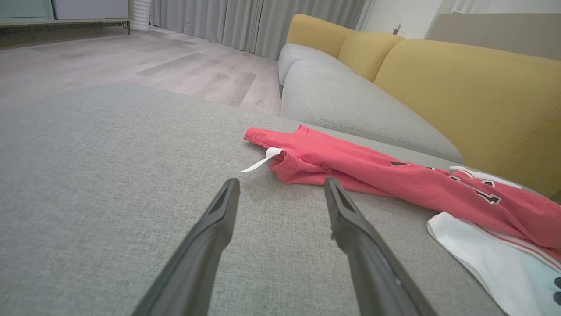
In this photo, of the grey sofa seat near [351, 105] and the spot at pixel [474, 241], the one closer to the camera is the spot at pixel [474, 241].
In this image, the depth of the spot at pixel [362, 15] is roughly 288 cm.
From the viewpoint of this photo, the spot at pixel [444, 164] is 41 cm away.
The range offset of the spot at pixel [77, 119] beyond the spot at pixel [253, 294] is 10 cm.
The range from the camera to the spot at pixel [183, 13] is 296 cm.
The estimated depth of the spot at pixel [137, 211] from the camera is 16 cm.
